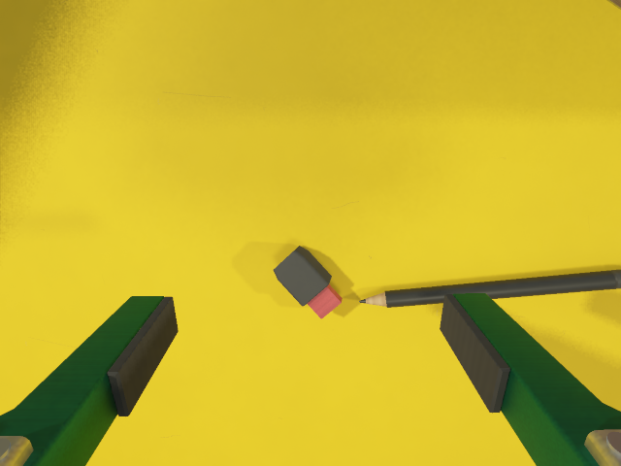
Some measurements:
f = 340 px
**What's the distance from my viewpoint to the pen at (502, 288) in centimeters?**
I'd estimate 18.3cm.

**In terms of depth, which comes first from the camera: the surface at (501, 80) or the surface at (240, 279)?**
The surface at (501, 80), it seems.

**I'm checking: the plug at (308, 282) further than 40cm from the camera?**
no

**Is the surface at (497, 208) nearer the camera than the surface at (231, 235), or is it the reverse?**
Going with the surface at (497, 208).

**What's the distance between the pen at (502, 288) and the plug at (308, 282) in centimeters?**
About 10.4cm.

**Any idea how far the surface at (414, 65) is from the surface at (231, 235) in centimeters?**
Roughly 14.3cm.

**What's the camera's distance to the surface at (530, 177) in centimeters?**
It's 18.0cm away.

